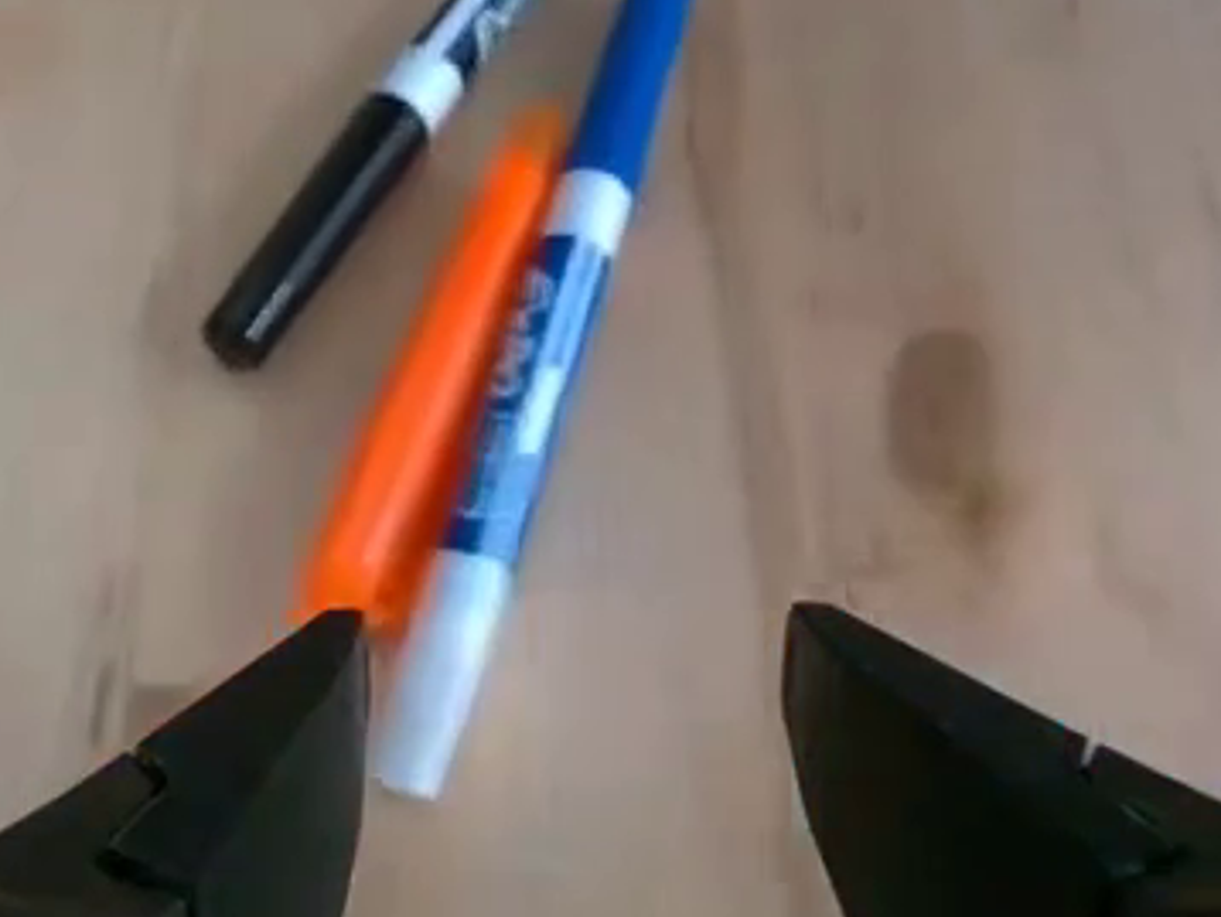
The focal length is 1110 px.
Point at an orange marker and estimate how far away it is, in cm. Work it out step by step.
Pixel: (383, 516)
Edges: (402, 355), (484, 390)
Apparent size = √((484 - 402)² + (390 - 355)²) = 89 px
Real size ≈ 1.2 cm
Distance from the camera = focal length × real size / apparent size = 1110 × 1.2 / 89 = 15.0 cm
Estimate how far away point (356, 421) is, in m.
0.156
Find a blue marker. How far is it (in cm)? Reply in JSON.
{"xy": [588, 216], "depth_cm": 15.8}
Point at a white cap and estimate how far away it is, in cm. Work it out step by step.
Pixel: (468, 591)
Edges: (400, 793), (479, 557)
Apparent size = √((479 - 400)² + (793 - 557)²) = 249 px
Real size ≈ 3.0 cm
Distance from the camera = focal length × real size / apparent size = 1110 × 3.0 / 249 = 13.4 cm
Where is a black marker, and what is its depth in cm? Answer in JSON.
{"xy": [400, 117], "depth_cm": 16.5}
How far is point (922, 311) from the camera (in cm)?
16.4
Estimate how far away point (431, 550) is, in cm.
14.4
